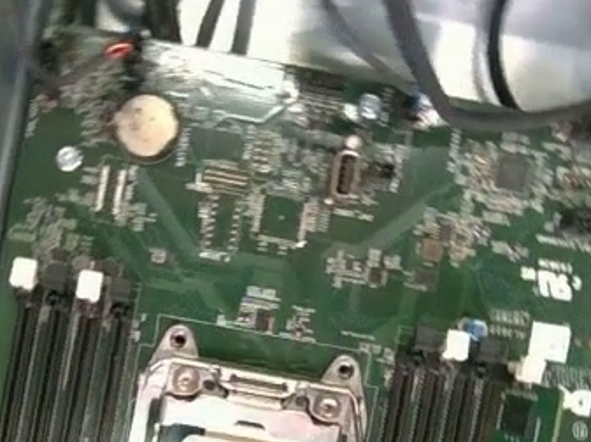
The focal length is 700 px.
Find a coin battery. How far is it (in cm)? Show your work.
Position in the image: (142, 127)
Edge pixels: (124, 149), (170, 103)
Apparent size = √((170 − 124)² + (149 − 103)²) = 65 px
Real size ≈ 2.1 cm
Distance from the camera = focal length × real size / apparent size = 700 × 2.1 / 65 = 22.6 cm
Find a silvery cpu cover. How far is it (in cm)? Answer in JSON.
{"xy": [253, 384], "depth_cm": 22.3}
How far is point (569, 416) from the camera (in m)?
0.232
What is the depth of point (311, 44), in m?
0.244
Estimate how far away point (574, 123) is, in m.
0.232
